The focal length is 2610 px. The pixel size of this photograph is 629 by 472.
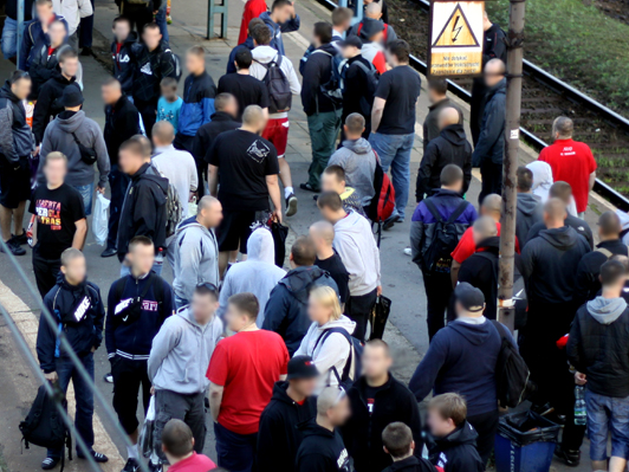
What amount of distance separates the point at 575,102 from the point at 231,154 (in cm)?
1457

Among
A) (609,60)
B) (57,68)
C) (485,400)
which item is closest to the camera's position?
(485,400)

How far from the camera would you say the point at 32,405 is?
18453 mm

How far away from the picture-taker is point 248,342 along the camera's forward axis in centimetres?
1577

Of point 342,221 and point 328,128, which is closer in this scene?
point 342,221

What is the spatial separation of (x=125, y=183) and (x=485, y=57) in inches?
214

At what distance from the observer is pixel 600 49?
39761 millimetres

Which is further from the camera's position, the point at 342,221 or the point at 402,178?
the point at 402,178

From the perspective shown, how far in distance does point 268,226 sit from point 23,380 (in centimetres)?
307

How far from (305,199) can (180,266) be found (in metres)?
8.70

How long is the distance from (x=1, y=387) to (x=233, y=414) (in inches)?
181

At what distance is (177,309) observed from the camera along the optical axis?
18950mm

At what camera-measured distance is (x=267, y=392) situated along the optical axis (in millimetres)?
16002

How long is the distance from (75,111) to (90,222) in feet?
7.74

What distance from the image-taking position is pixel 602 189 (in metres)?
29.8

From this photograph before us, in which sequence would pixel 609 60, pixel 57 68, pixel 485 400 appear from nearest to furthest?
pixel 485 400, pixel 57 68, pixel 609 60

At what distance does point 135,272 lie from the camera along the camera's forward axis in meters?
17.1

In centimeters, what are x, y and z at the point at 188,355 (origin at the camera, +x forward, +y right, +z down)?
(1613, -78, 74)

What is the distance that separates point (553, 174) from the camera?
22.9 metres

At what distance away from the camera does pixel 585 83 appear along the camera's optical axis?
37.7 meters

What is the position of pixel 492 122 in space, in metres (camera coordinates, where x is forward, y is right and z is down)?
(24.27, 1.65, -1.05)

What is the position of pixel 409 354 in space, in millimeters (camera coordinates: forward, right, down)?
(21568, 784, 974)

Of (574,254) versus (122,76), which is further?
(122,76)
